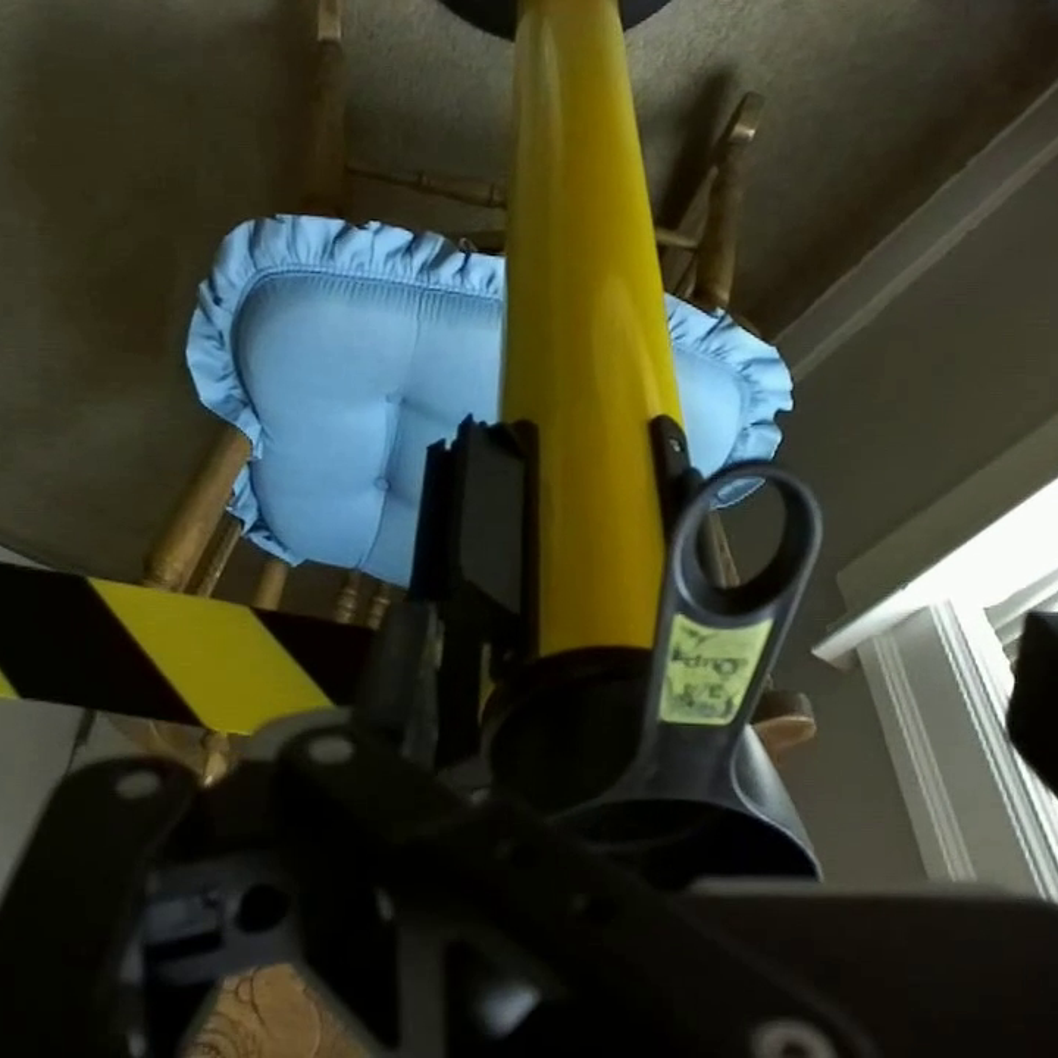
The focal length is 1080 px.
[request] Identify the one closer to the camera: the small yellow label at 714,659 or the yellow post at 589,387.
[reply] The small yellow label, it seems.
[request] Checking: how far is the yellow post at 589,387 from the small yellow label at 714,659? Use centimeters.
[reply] I get 15.6 centimetres.
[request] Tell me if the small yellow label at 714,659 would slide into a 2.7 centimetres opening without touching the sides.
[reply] Yes.
